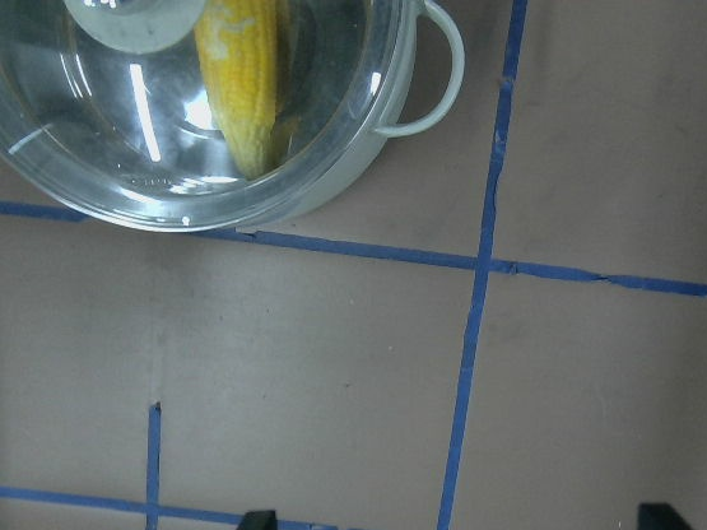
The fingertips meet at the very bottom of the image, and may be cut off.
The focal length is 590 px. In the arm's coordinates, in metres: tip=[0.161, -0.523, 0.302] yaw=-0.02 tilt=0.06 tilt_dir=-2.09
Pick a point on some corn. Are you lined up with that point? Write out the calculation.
Corn: pixel (236, 31)
Where the gripper would land: (438, 324)
Gap right in the image ≈ -0.112 m
Gap up in the image ≈ 0.188 m
Image right, in the arm's axes = (cos(yaw), sin(yaw)) = (cos(-0.02), sin(-0.02)) = (1.000, -0.020)
Image up, in the arm's axes = (-sin(yaw), cos(yaw)) = (0.020, 1.000)
Move = gap right * image right + gap up * image up = -0.112 * (1.000, -0.020) + 0.188 * (0.020, 1.000) = (-0.108, 0.190) m
Goal = tip + move = (0.161, -0.523) + (-0.108, 0.190) = (0.053, -0.333) m
Length of the move = sqrt((-0.108)^2 + 0.190^2) = 0.219 m
Lined up (within 0.02 m)? 0.219 >= 0.02, so no
